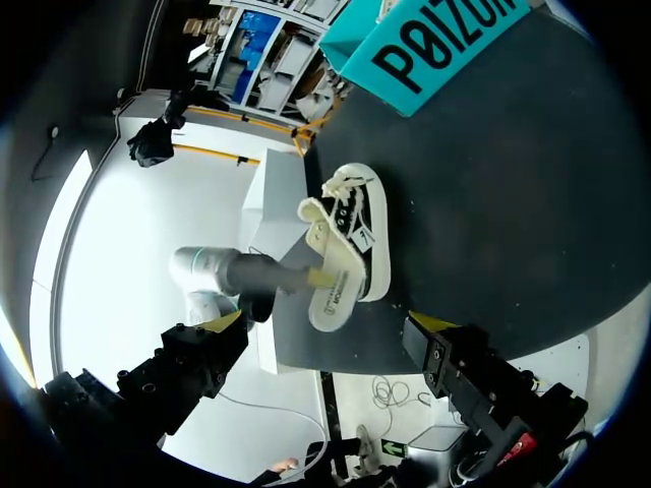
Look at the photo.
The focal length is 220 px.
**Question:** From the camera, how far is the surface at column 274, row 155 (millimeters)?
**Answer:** 656

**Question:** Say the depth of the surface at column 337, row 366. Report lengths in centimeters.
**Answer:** 41.0

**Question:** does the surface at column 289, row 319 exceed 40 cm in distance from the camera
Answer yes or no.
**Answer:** yes

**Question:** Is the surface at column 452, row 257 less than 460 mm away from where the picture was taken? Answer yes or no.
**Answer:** yes

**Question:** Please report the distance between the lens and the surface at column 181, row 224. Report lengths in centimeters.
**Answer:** 149.8

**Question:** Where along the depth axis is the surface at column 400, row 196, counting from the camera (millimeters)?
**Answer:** 332

